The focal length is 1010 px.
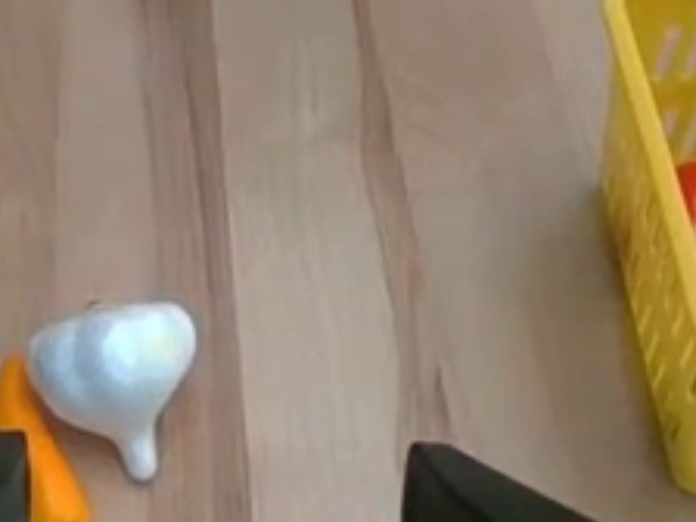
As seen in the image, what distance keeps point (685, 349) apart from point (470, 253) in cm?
7.4

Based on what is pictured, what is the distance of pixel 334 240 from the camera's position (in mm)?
269

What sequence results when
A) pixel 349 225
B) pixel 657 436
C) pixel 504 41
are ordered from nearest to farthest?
pixel 657 436, pixel 349 225, pixel 504 41

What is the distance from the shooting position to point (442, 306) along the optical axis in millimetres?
261

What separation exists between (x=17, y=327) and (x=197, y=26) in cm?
11.3

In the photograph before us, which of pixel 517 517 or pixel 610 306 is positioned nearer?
pixel 517 517

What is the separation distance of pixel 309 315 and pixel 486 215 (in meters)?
0.055

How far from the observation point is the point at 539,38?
1.025 feet

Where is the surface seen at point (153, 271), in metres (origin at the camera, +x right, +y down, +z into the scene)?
(-0.051, 0.003, 0.259)

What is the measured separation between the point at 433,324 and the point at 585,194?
0.189 feet

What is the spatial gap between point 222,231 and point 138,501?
77 mm

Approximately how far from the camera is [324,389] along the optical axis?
245 millimetres

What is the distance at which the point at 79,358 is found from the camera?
209mm

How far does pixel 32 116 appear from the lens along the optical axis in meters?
0.285

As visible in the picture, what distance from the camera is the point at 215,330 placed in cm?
25.1

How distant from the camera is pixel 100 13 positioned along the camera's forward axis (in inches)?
12.16

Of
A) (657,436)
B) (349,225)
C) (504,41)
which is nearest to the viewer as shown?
(657,436)

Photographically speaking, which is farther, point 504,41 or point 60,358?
point 504,41

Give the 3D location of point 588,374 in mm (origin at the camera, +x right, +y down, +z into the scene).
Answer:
(55, 27, 254)

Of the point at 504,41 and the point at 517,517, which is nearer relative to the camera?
the point at 517,517

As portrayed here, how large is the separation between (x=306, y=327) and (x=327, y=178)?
0.046 m

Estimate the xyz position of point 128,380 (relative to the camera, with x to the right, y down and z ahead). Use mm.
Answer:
(-47, 25, 211)

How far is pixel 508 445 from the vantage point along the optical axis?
242 mm
